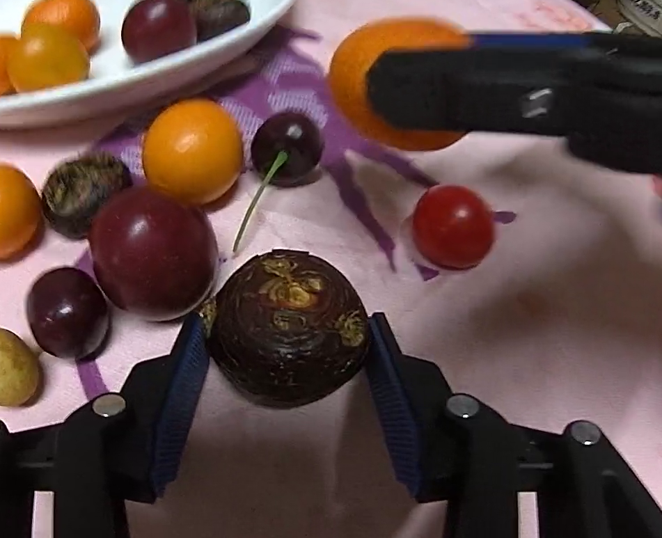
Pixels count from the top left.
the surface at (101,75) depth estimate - 0.176m.
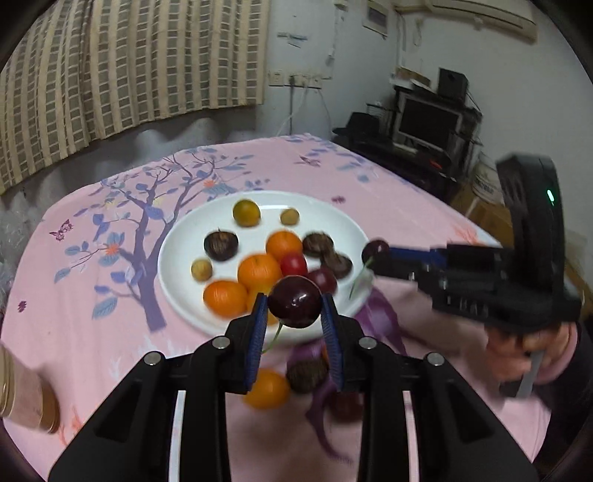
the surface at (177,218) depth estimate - 0.342m.
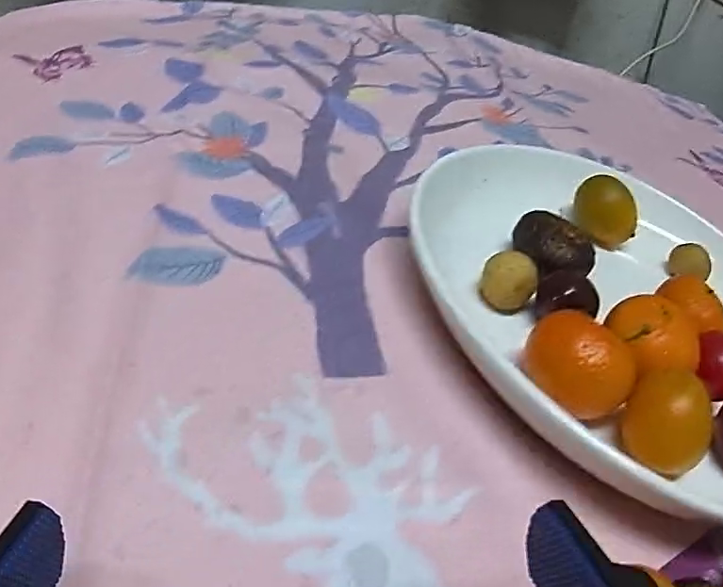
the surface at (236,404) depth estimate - 0.190m.
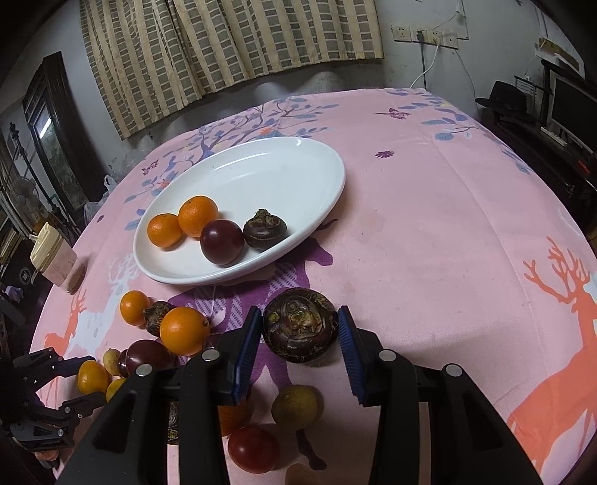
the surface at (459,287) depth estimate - 0.135m.
